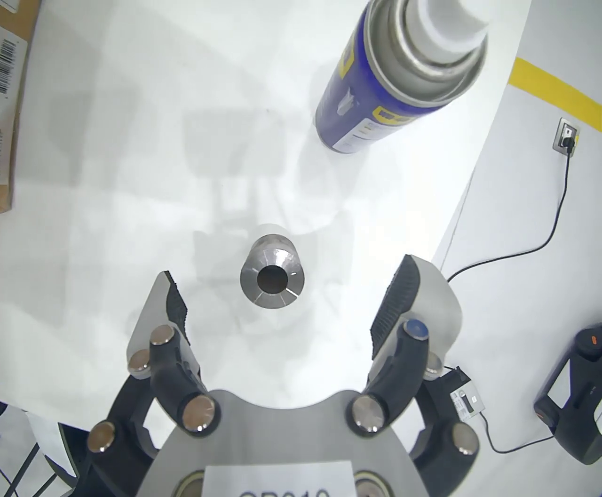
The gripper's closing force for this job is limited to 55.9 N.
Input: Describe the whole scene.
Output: A two-fingered gripper is held over a white table with a small hollow metal part between its fingers. A blue and yellow can stands near the top, and part of a brown cardboard box shows at the left edge. To the right of the table, a black cable runs from a wall-style outlet across a pale floor with a yellow stripe.
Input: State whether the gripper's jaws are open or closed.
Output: They are open.
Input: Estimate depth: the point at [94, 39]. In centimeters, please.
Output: 13.8
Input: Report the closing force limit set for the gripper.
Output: The closing force limit is 55.9 N.
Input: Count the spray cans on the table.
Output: There is one spray can on the table.
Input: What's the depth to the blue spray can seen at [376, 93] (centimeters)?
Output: 8.3
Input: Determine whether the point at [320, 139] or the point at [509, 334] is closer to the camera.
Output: point at [320, 139]
